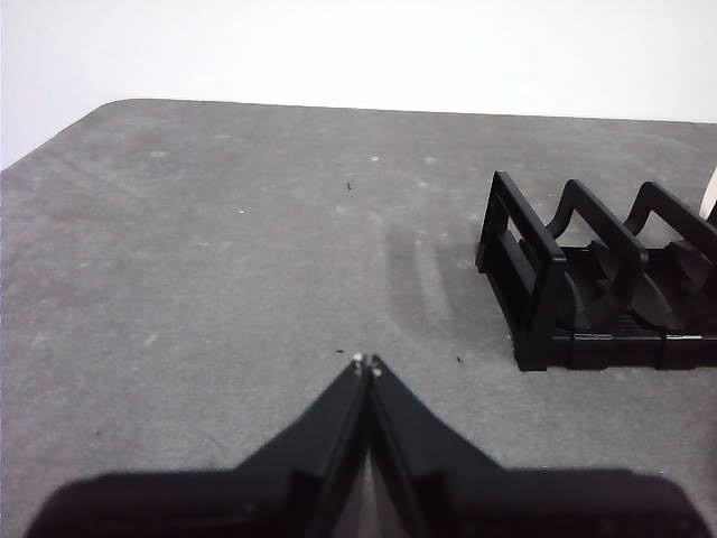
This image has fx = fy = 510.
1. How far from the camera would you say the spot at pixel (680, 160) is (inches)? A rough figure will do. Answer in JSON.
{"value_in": 25}
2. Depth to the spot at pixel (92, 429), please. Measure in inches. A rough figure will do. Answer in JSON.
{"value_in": 10}
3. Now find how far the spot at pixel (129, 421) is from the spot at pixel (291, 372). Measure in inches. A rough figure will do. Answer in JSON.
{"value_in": 3}
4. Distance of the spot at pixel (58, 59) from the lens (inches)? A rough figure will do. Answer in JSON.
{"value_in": 27}
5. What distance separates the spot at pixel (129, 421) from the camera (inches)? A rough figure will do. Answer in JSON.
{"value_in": 10}
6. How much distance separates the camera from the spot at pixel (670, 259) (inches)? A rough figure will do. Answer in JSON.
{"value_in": 15}
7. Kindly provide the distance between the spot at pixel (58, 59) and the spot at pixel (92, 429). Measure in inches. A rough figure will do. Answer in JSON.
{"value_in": 25}
